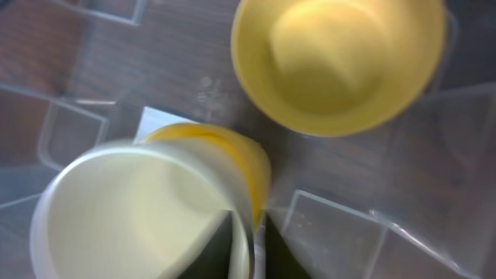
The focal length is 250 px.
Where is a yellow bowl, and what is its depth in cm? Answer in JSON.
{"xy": [336, 63], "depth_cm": 19.6}
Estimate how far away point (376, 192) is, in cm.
20.4
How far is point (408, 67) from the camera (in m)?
0.155
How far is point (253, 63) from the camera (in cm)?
17.9
